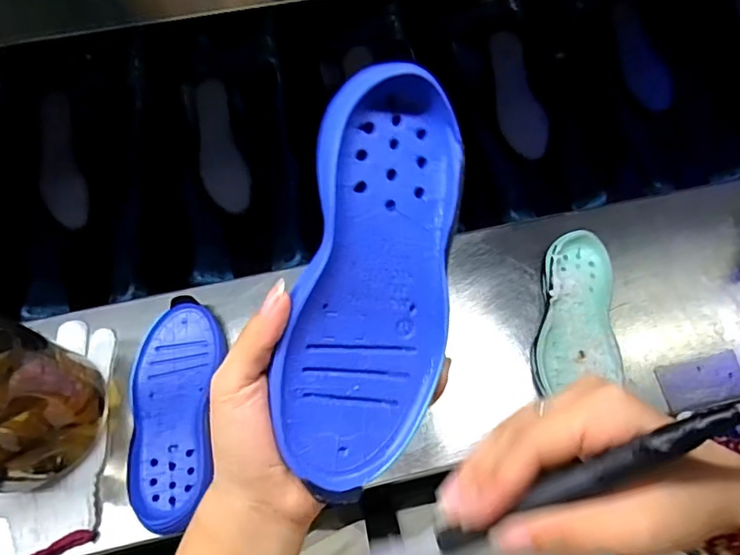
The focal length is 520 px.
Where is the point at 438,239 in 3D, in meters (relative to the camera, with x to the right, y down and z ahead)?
(0.035, -0.020, 0.267)

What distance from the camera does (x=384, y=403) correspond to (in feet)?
0.88

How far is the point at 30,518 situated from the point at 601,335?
1.787 feet

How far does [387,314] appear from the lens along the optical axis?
0.27 metres

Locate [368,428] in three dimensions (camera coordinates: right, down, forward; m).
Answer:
(0.000, 0.075, 0.263)

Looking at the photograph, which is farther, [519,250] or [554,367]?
[519,250]

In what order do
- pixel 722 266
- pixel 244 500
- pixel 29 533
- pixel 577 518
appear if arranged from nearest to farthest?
pixel 577 518 → pixel 244 500 → pixel 29 533 → pixel 722 266

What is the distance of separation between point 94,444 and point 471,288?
0.39 m

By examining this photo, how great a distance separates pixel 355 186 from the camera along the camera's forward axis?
0.26 meters

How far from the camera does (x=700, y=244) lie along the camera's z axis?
22.08 inches

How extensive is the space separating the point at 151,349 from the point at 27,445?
124mm

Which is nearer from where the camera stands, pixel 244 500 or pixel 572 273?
pixel 244 500

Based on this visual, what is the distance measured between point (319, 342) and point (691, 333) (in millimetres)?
438

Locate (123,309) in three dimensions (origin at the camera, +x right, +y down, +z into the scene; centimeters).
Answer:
(-26.2, 3.4, 59.0)

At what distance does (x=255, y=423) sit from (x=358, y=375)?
0.174 ft

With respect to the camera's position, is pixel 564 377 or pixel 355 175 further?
pixel 564 377

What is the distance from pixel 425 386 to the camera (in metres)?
0.27

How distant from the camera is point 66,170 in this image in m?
0.69

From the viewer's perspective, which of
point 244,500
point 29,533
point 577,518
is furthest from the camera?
point 29,533

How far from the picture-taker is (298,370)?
256mm

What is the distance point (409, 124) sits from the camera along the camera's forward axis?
267 mm

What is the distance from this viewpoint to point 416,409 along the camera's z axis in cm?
26.8

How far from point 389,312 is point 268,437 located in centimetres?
8.3
